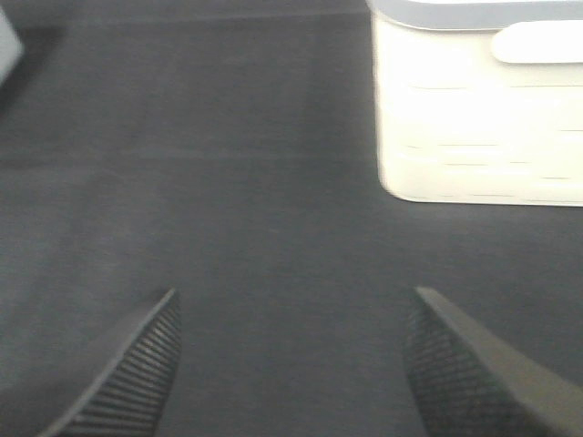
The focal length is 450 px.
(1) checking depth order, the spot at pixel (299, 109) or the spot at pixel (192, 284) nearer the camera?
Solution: the spot at pixel (192, 284)
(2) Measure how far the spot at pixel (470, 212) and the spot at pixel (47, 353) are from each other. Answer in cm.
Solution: 39.7 cm
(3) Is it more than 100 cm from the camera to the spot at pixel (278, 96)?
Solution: nope
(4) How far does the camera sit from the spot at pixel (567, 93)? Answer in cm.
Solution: 32.1 cm
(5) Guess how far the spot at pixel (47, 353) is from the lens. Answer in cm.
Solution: 38.7 cm
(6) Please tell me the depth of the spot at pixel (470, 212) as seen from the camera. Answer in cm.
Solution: 43.8 cm
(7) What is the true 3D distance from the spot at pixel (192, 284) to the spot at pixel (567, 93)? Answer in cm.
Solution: 33.4 cm
